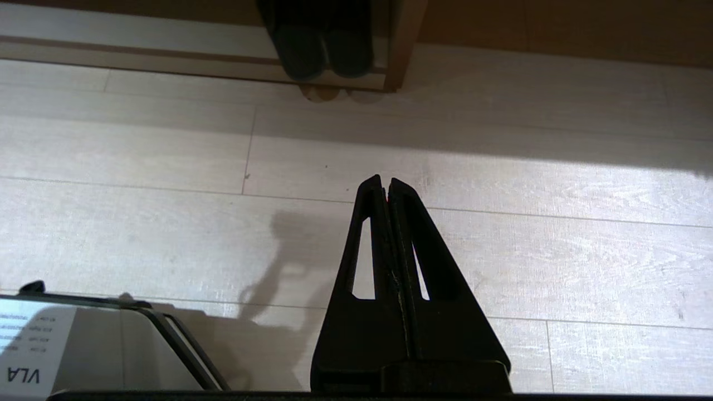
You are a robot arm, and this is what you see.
Operator: How far apart are the spot at (601,81) and the spot at (229,92) in real space, point to point?
Robot: 83.7 centimeters
Operator: Please tell me the depth of the spot at (208,249) as seen from the camera.
Robot: 65.2 centimeters
Operator: Please estimate how far the spot at (286,35) lies from the spot at (590,60).
Robot: 70.3 centimeters
Operator: What's the z-distance of the spot at (682,335) from the camera?
Robot: 67.6 centimeters
